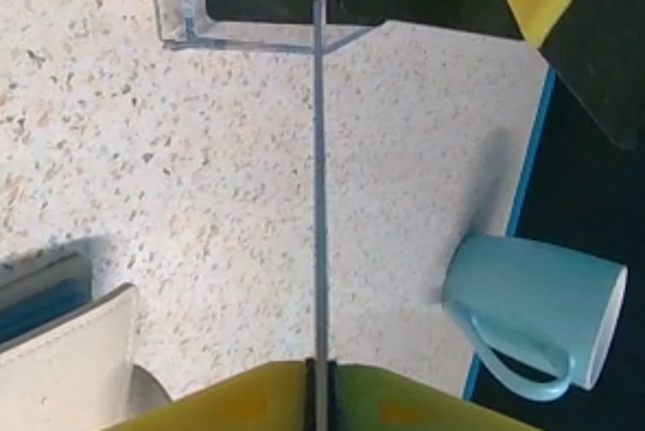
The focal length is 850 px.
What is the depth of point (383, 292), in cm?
47.7
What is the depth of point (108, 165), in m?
0.246
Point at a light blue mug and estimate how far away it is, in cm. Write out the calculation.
Pixel: (543, 313)
Edge pixels: (507, 390), (546, 244)
Size in the image = √((546 − 507)² + (390 − 244)²) = 151 px
Actual size ≈ 10.0 cm
Distance from the camera = focal length × actual size / size in the image = 850 × 10.0 / 151 = 56.3 cm
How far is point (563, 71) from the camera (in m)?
0.200
